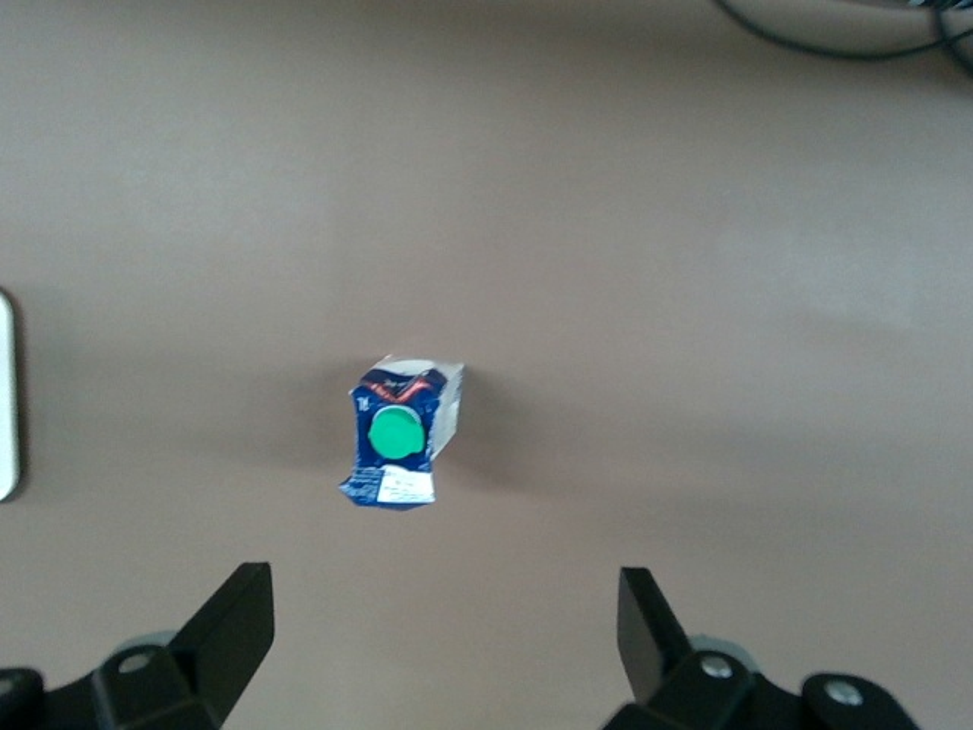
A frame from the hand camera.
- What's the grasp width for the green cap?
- 3.5 centimetres
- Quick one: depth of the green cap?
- 37.2 centimetres
